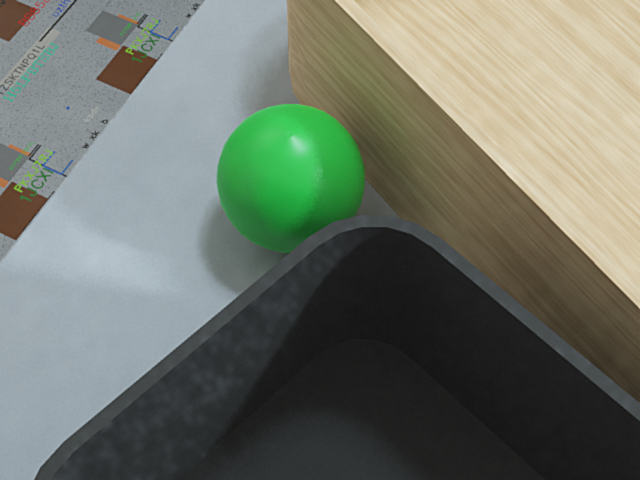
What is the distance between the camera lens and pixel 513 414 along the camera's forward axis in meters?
0.323

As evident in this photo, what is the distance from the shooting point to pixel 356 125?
15.12 inches

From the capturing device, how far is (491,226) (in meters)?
0.333

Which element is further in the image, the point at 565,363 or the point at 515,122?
the point at 515,122

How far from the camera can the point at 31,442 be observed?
0.347 m

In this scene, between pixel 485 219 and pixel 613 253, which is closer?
pixel 485 219

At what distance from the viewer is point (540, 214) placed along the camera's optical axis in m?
0.301

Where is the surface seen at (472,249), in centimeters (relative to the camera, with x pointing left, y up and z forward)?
(-5.6, -0.3, 35.5)

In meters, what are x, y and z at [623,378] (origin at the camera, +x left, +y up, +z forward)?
(-0.097, -0.044, 0.311)

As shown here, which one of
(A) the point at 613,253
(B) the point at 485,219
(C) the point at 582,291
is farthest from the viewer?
(A) the point at 613,253

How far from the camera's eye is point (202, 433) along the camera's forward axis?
324mm

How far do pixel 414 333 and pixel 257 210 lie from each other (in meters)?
0.071

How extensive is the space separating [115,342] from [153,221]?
55 mm

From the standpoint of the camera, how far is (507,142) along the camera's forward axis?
1.350 feet

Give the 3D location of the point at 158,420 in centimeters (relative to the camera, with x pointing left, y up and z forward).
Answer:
(4.8, -5.4, 28.8)

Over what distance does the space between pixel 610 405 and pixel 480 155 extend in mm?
90

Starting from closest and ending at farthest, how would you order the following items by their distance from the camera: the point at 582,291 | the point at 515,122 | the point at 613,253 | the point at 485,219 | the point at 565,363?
the point at 565,363
the point at 582,291
the point at 485,219
the point at 613,253
the point at 515,122

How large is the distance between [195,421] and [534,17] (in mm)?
253

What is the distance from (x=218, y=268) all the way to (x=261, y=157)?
2.33 inches

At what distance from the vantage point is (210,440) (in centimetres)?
33.5

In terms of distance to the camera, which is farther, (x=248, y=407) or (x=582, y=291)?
(x=248, y=407)

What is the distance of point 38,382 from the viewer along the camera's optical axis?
35.8 cm

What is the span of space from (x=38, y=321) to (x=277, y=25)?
17.5cm
